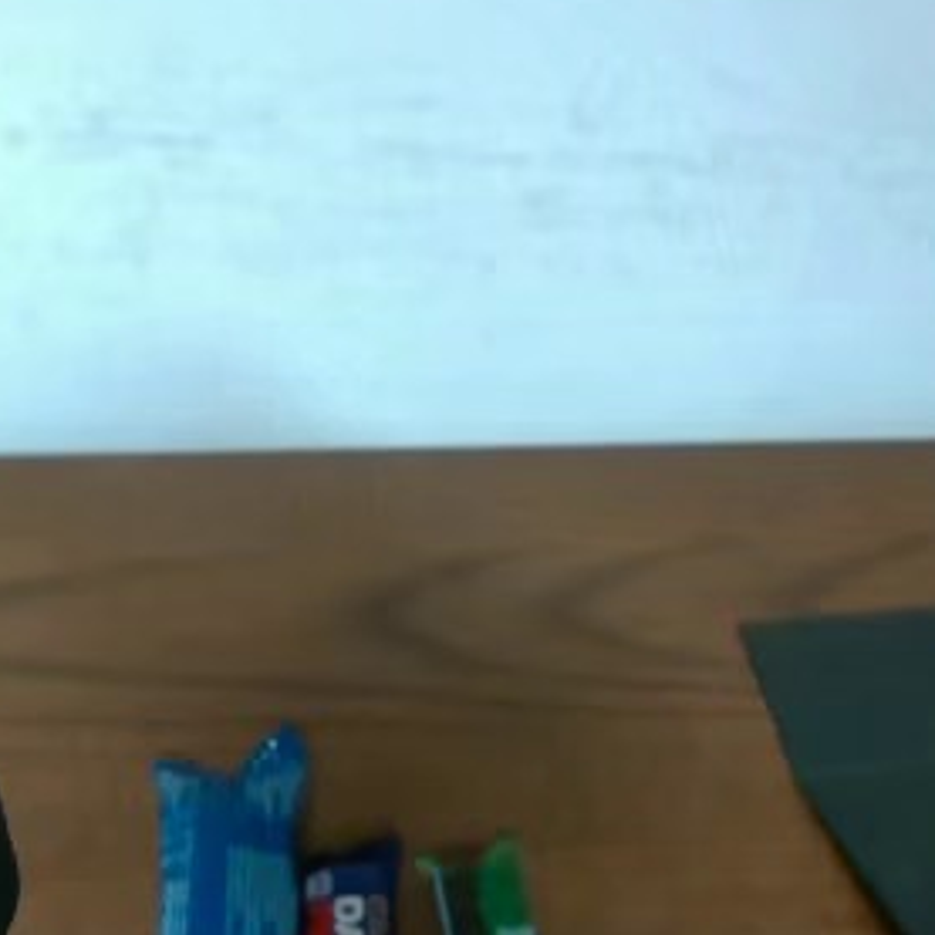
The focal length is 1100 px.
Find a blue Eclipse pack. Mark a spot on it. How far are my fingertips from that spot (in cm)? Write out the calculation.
Where the fingertips would meet: pixel (493, 839), depth ≈ 9.5 cm
Blue Eclipse pack: pixel (231, 815), depth ≈ 37.4 cm
Ahead = object depth - fingertip depth = 37.4 - 9.5 = 27.9 cm
Right of the fingertips ≈ -9.2 cm
Down from the fingertips ≈ 9.1 cm
Straight-line distance = sqrt(ahead^2 + right^2 + down^2) = sqrt(27.9^2 + (-9.2)^2 + 9.1^2) = 30.8 cm
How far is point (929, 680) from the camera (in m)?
0.49
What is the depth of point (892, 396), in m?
0.61
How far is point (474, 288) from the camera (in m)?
0.54
